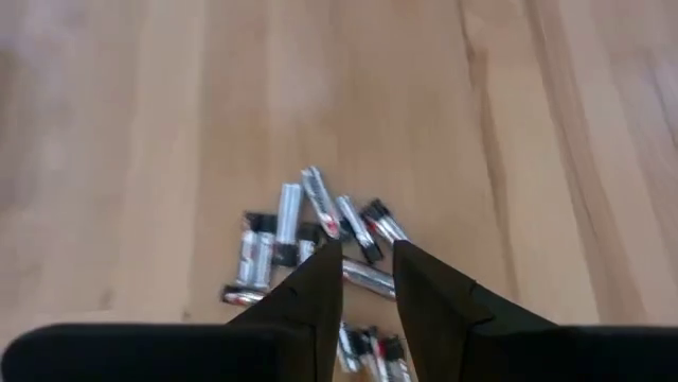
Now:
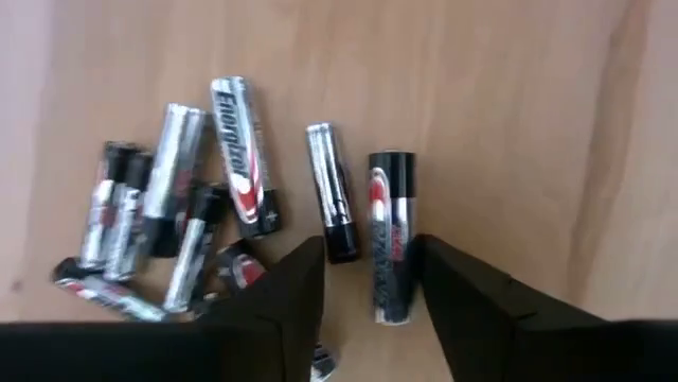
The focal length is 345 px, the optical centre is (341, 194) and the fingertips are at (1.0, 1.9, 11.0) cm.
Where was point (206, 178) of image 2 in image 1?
[306, 220]
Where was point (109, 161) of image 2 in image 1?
[251, 221]
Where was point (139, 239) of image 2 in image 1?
[274, 259]
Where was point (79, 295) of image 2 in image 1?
[240, 301]
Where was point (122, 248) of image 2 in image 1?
[266, 267]
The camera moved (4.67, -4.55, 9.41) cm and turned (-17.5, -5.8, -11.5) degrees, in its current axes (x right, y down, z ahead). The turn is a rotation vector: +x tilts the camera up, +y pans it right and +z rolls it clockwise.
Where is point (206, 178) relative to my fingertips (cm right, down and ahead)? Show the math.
Same point in image 1: (306, 220)
Lens distortion: small
Without the rotation = (306, 220) rotated by (17.5, 5.8, 11.5) degrees = (347, 110)
Shift in x = 347 - 206 = 141 px
Pixels from centre = 347 - 341 = 6 px
Depth = (focal length * move right - pixels from centre * move ahead) / shift = (345 * 4.67 - 6 * 9.41) / 141 = (1611.15 - 56.46) / 141 = 1554.69 / 141 = 11.0 cm
Right of the camera = (x - centre x) * depth / focal length = (206 - 341) * 11.0 / 345 = -4.3 cm
Down from the camera = (y - centre y) * depth / focal length = (178 - 194) * 11.0 / 345 = -0.5 cm
Offset = (right, down, depth) - fingertips = (-4.3, -0.5, 11.0) - (1.0, 1.9, 11.0) = (-5.3, -2.4, 0.0) cm
If I closed now, would that point be between the fingertips? no
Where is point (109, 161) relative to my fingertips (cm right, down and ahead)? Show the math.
Same point in image 1: (251, 221)
Lens distortion: small
Without the rotation = (251, 221) rotated by (17.5, 5.8, 11.5) degrees = (292, 100)
Shift in x = 292 - 109 = 183 px
Pixels from centre = 292 - 341 = -49 px
Depth = (focal length * move right - pixels from centre * move ahead) / shift = (345 * 4.67 - (-49) * 9.41) / 183 = (1611.15 - (-461.09)) / 183 = 2072.24 / 183 = 11.3 cm
Right of the camera = (x - centre x) * depth / focal length = (109 - 341) * 11.3 / 345 = -7.6 cm
Down from the camera = (y - centre y) * depth / focal length = (161 - 194) * 11.3 / 345 = -1.1 cm
Offset = (right, down, depth) - fingertips = (-7.6, -1.1, 11.3) - (1.0, 1.9, 11.0) = (-8.6, -3.0, 0.3) cm
If I closed now, would that point be between the fingertips? no
